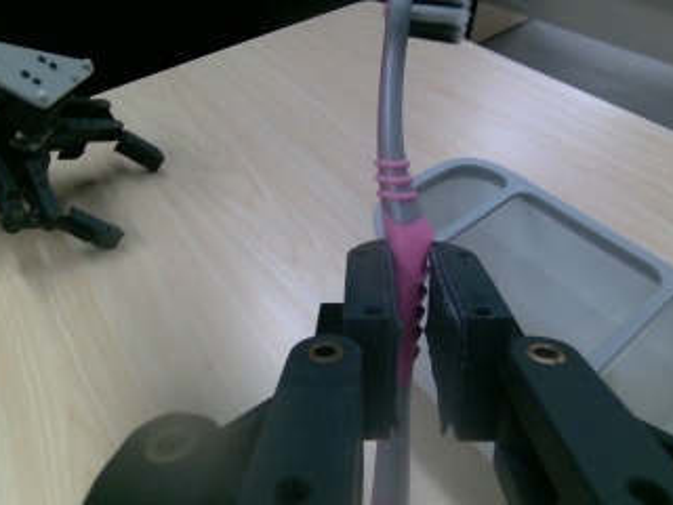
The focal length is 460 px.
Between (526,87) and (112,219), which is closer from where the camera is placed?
(112,219)

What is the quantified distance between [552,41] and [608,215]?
5.654 ft

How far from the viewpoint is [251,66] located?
0.57 metres

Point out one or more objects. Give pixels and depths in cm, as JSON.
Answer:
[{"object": "toothbrush", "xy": [398, 190], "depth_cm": 9.6}]

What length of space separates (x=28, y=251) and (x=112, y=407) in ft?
0.60

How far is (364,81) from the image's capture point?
1.698 feet

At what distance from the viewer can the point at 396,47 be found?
0.09 meters

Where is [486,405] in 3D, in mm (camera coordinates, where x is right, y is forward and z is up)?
(26, 77, -26)

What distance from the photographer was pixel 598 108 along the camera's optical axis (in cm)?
43.9

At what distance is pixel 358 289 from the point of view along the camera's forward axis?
8.5 centimetres

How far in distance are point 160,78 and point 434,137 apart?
0.35 m

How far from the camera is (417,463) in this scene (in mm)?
240

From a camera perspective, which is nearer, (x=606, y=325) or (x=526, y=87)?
(x=606, y=325)

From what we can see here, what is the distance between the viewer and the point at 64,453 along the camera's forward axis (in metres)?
0.27

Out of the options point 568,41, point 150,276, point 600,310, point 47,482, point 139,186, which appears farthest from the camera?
point 568,41

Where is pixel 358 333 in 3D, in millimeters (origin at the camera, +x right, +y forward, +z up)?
(4, 76, -13)

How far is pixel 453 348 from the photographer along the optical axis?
0.257 feet

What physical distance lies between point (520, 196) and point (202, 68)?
490mm
